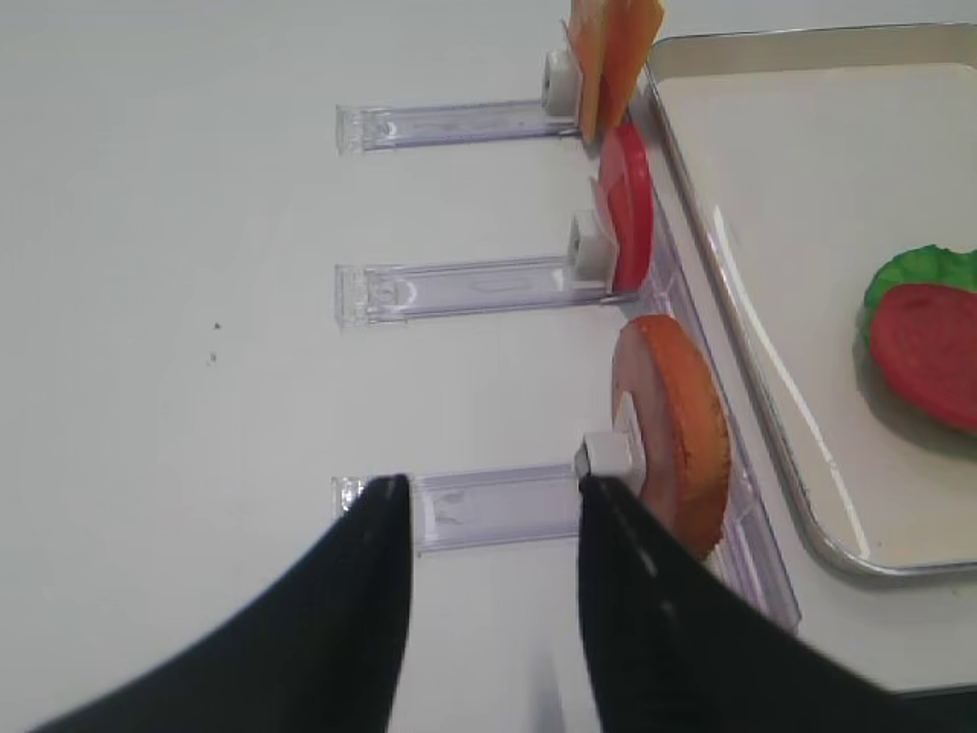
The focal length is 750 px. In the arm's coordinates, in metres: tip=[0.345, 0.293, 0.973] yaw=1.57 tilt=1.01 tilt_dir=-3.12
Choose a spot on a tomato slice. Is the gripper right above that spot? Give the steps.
Tomato slice: at (924, 324)
Spot straight below the gripper: (512, 727)
Error right in the picture ~ 0.201 m
Error up in the picture ~ 0.166 m
Picture right, in the arm's axes = (cos(yaw), sin(yaw)) = (cos(1.57), sin(1.57)) = (0.001, 1.000)
Picture up, in the arm's axes = (-sin(yaw), cos(yaw)) = (-1.000, 0.001)
Move = error right * picture right + error up * picture up = 0.201 * (0.001, 1.000) + 0.166 * (-1.000, 0.001) = (-0.166, 0.201) m
New position = tip + move = (0.345, 0.293) + (-0.166, 0.201) = (0.179, 0.494) m
Length of the move = sqrt((-0.166)**2 + 0.201**2) = 0.261 m
Lined up (within 0.02 m)? 0.261 >= 0.02, so no
